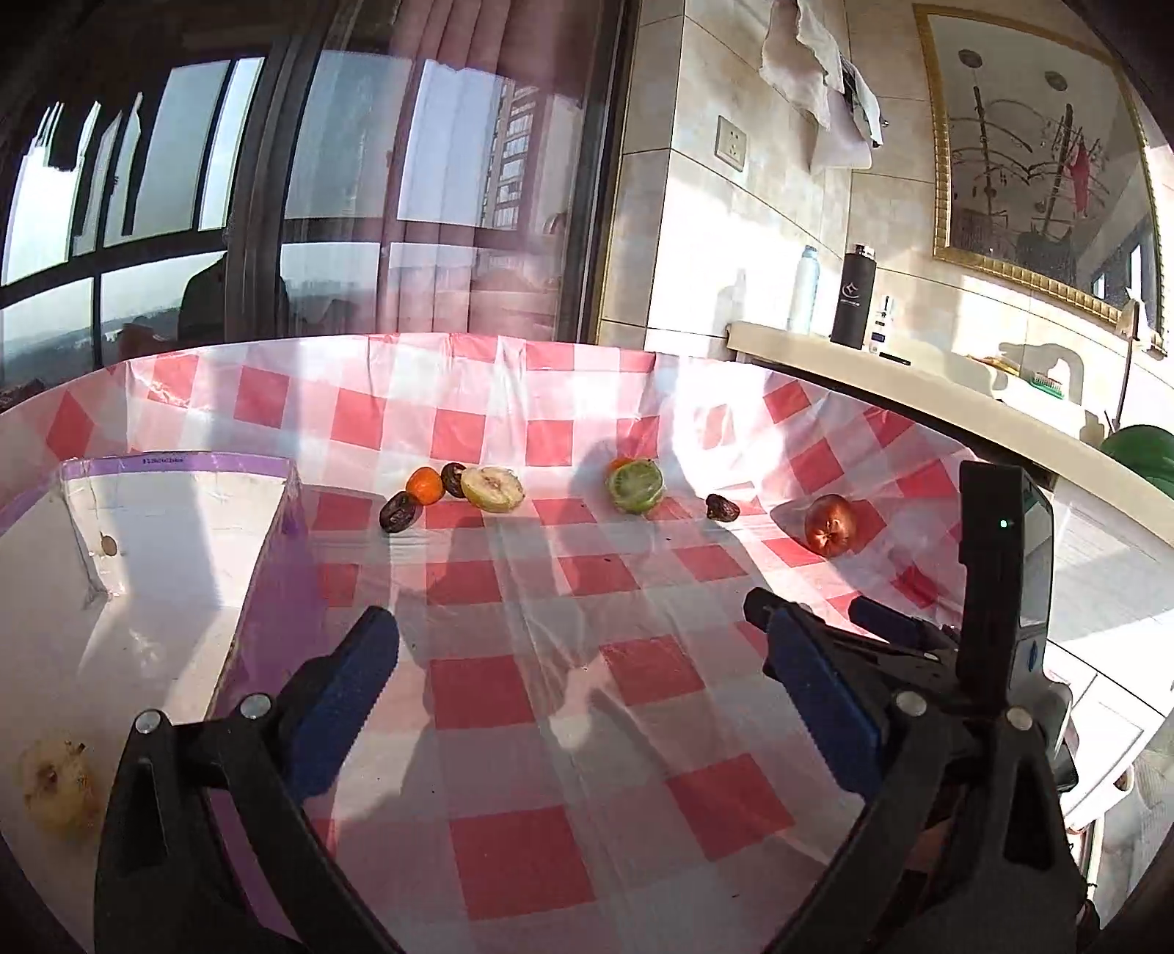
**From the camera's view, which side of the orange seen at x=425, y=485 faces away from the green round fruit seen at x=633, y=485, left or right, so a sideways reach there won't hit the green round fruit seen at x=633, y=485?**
left

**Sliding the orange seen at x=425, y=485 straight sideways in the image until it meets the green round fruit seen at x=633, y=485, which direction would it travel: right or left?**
right

